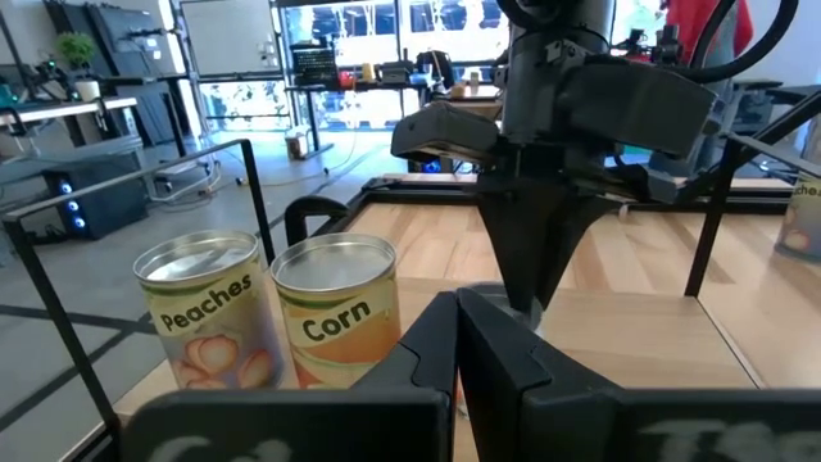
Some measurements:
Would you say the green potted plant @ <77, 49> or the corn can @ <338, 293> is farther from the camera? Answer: The green potted plant.
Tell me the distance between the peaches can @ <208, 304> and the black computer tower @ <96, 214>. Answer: 3.262 metres.
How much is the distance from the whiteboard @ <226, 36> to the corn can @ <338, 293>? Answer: 4.590 metres.
